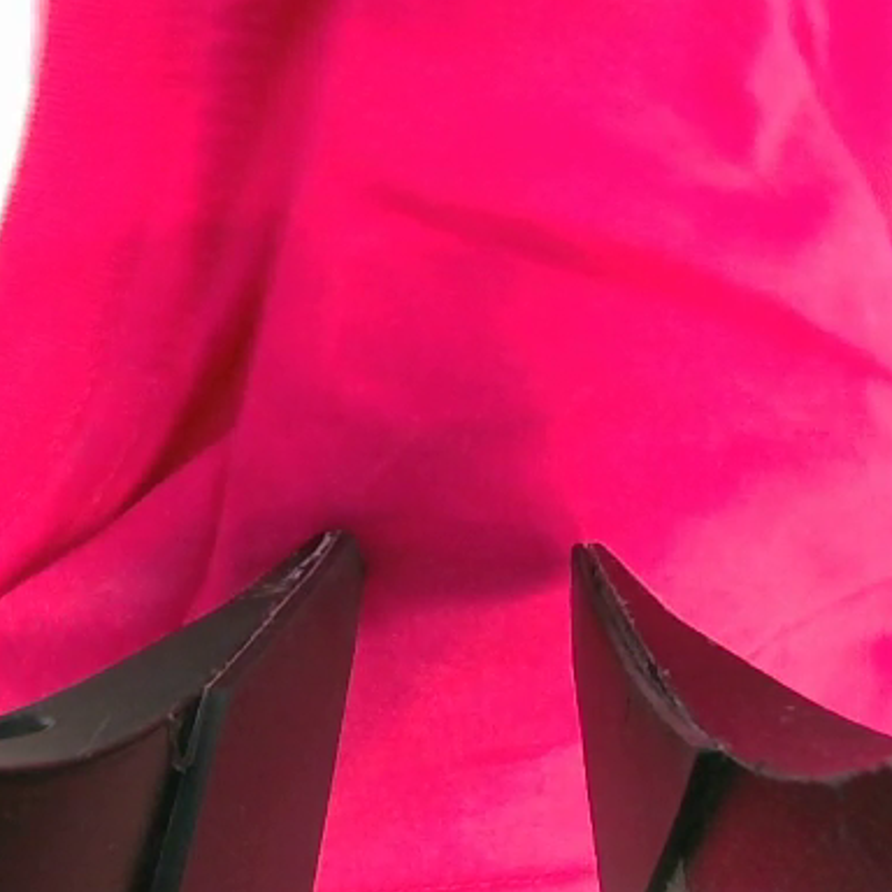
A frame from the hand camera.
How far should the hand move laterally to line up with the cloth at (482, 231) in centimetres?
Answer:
0.3 cm right
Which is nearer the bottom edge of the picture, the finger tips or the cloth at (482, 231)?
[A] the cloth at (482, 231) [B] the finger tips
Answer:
B
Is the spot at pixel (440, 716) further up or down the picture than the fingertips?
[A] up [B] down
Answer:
B
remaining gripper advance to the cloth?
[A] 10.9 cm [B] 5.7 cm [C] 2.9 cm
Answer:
C
